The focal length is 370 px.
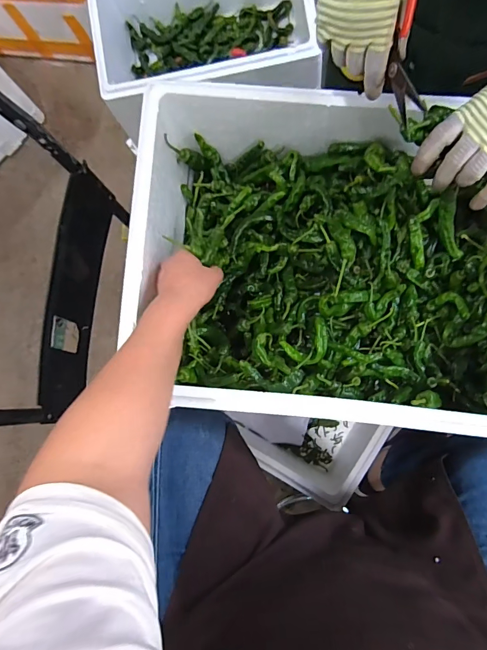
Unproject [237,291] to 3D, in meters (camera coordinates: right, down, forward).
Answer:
(-0.006, -0.049, 0.678)

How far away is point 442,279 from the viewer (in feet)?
1.987

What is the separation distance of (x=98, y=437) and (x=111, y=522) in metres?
0.079

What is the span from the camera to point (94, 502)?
10.01 inches

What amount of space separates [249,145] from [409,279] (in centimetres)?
34.1

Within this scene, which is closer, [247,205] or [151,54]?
[247,205]

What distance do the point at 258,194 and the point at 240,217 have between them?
4.6 centimetres

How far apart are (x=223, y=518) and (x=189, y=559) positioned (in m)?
0.065

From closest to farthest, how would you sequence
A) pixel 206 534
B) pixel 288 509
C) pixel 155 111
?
pixel 206 534
pixel 155 111
pixel 288 509

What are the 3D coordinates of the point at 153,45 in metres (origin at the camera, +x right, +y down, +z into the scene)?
(-0.270, -0.865, 1.424)

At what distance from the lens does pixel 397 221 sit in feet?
2.097

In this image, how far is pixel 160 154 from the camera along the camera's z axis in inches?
23.08

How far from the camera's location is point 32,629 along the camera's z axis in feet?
0.567

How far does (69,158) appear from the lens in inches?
30.18

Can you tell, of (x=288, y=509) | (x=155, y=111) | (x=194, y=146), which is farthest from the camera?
(x=288, y=509)

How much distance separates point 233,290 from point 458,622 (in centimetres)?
57.2

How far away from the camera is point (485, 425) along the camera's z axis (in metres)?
0.425

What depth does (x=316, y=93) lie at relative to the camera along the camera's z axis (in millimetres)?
557

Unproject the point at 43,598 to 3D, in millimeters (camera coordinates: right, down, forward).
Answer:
(-108, 149, 187)

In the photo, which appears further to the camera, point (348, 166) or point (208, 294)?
point (348, 166)

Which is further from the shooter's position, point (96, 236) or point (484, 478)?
point (96, 236)

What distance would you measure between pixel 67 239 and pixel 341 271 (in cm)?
52.4

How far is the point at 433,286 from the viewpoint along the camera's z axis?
620mm
